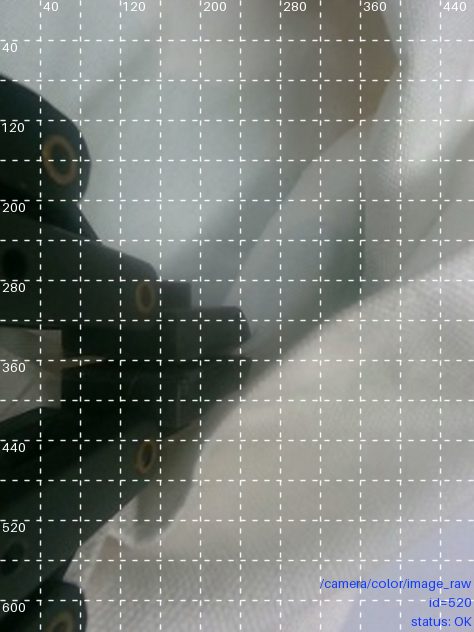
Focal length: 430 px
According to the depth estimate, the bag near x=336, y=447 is 10 cm from the camera.
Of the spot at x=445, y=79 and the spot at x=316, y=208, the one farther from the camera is the spot at x=316, y=208.
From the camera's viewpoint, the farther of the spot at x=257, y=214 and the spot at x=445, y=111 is the spot at x=257, y=214.
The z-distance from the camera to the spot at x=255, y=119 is 13 cm.
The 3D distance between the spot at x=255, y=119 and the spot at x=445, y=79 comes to 5 cm.
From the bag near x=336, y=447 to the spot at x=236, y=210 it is 7 cm.
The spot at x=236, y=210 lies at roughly 13 cm from the camera.
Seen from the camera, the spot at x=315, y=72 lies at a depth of 13 cm.
